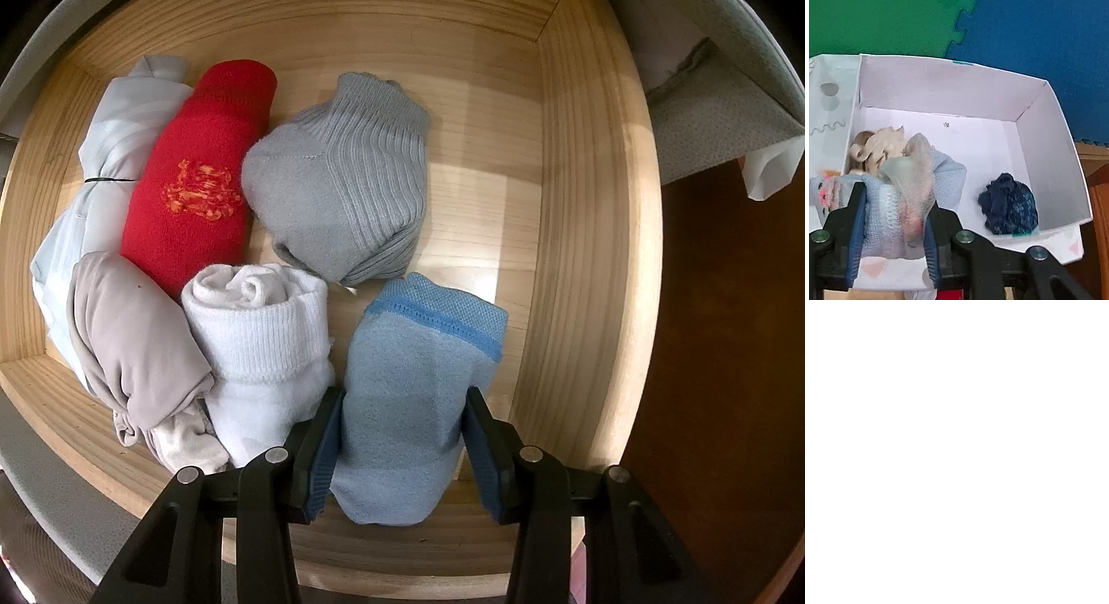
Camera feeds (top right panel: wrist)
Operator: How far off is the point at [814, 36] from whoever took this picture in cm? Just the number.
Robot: 38.4
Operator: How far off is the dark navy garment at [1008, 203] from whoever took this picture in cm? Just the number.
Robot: 35.0
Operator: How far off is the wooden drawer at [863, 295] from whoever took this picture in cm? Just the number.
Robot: 36.8
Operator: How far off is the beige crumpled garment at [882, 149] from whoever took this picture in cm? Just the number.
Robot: 29.1
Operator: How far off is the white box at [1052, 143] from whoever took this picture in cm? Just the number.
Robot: 38.8
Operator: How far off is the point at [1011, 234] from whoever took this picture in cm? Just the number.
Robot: 34.0
